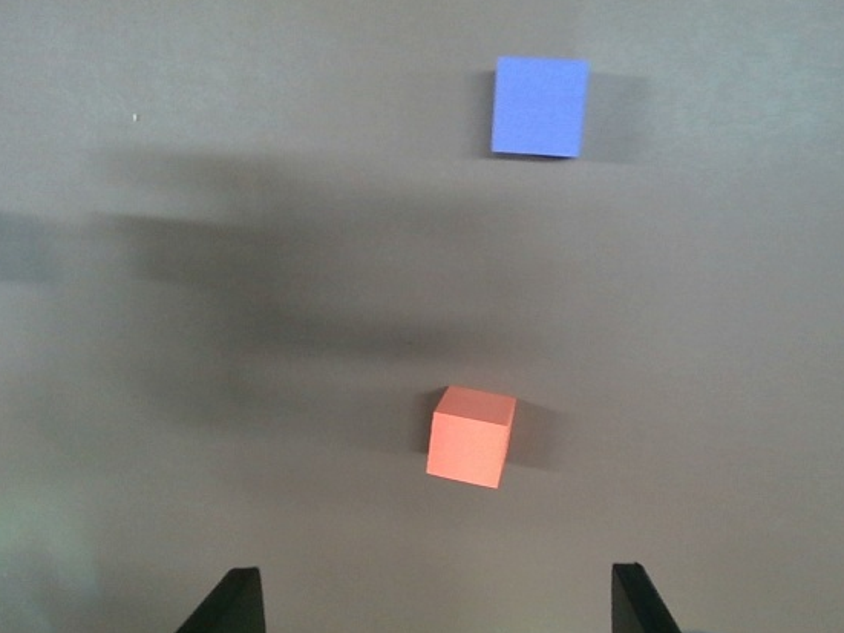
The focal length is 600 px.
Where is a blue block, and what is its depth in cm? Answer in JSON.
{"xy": [539, 92], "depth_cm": 39.2}
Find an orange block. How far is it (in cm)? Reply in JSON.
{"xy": [471, 419], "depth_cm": 48.7}
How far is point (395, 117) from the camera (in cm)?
47.0
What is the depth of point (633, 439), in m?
0.53
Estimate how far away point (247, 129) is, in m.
0.49
